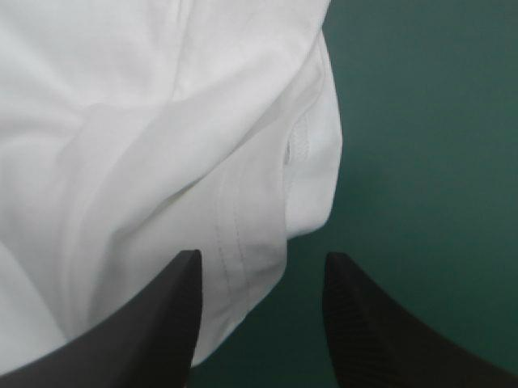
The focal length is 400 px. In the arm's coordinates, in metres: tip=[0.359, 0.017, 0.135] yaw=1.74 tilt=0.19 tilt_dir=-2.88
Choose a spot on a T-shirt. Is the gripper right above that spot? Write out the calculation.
T-shirt: pixel (162, 122)
Going straight down, the gripper lands at: (263, 226)
Gap right in the picture ≈ -0.043 m
Gap up in the picture ≈ 0.045 m
Picture right, in the arm's axes = (cos(yaw), sin(yaw)) = (cos(1.74), sin(1.74)) = (-0.168, 0.986)
Picture up, in the arm's axes = (-sin(yaw), cos(yaw)) = (-0.986, -0.168)
Move = gap right * picture right + gap up * picture up = -0.043 * (-0.168, 0.986) + 0.045 * (-0.986, -0.168) = (-0.037, -0.050) m
New position = tip + move = (0.359, 0.017) + (-0.037, -0.050) = (0.322, -0.033) m
Distance to move = sqrt((-0.037)^2 + (-0.050)^2) = 0.062 m
Lined up (within 0.02 m)? 0.062 >= 0.02, so no
